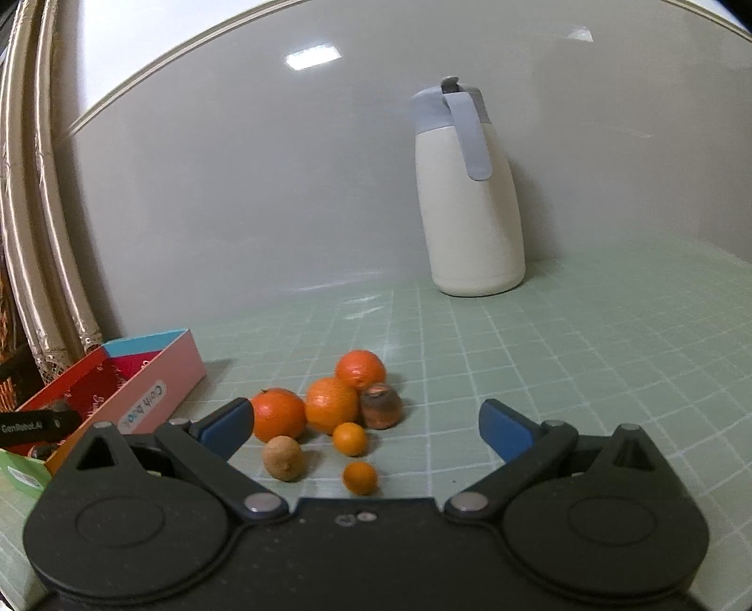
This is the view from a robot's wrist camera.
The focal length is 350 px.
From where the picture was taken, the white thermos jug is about 36 centimetres away.
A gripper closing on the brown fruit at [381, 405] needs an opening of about 3 centimetres.
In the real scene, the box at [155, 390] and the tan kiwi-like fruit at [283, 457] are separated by 17 centimetres, point to point.
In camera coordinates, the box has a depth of 27 centimetres.
